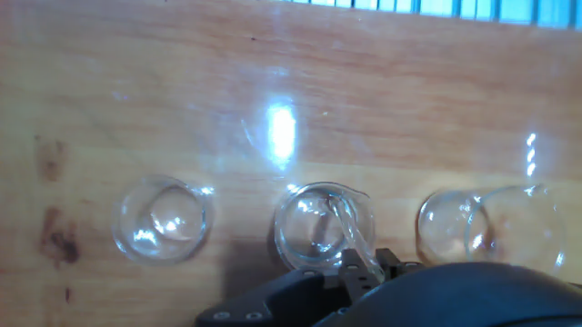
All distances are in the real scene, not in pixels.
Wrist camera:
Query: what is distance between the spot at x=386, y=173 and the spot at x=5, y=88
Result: 39.6 cm.
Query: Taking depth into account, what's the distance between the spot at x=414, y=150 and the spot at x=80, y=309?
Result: 37.5 cm.
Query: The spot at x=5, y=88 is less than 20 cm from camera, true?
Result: No.
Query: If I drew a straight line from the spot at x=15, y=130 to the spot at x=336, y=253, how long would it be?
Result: 34.4 cm.
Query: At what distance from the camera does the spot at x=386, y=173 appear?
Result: 43.9 cm.
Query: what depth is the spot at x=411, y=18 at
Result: 44.6 cm.
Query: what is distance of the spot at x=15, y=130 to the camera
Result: 40.9 cm.
